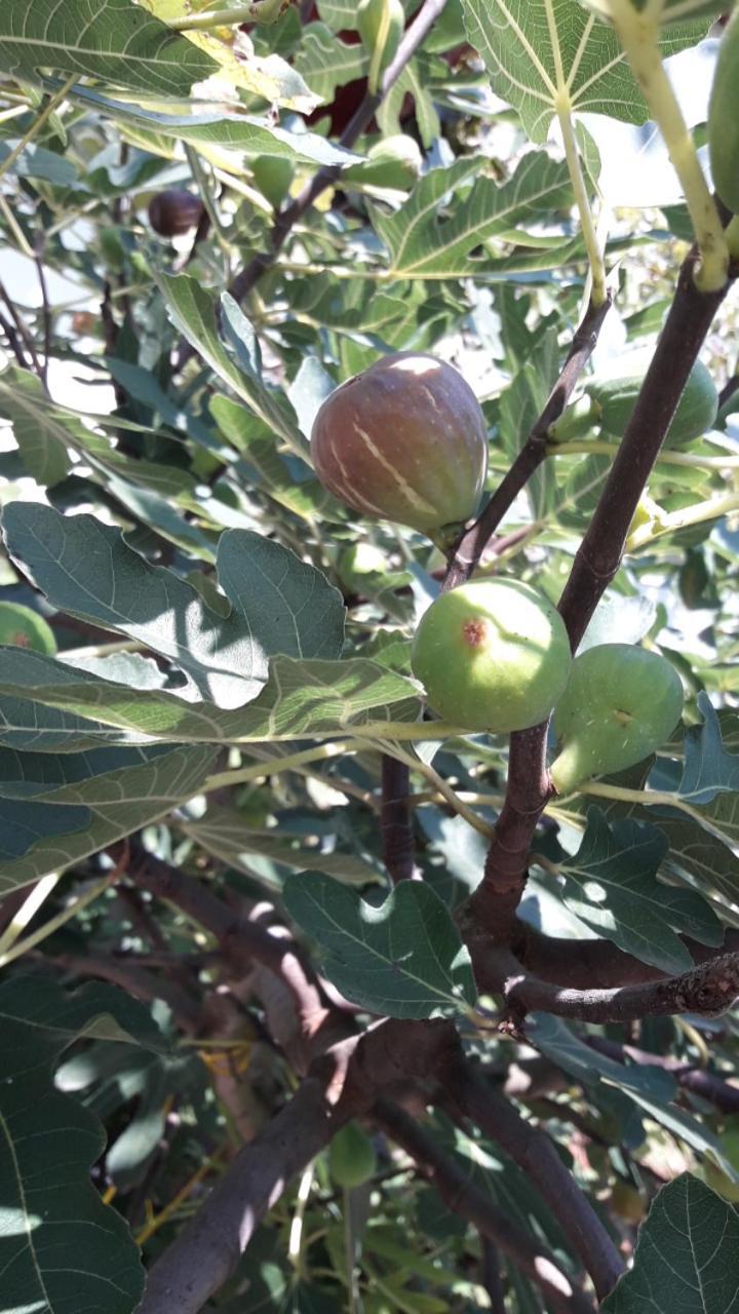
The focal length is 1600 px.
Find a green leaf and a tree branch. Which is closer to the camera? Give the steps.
Green leaf: at (224, 131), depth: about 56.1 cm
Tree branch: at (588, 595), depth: about 49.7 cm
Compare the depths: 49.7 < 56.1
Answer: tree branch
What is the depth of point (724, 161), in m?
0.393
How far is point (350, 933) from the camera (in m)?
0.576
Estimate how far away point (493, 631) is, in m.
0.477
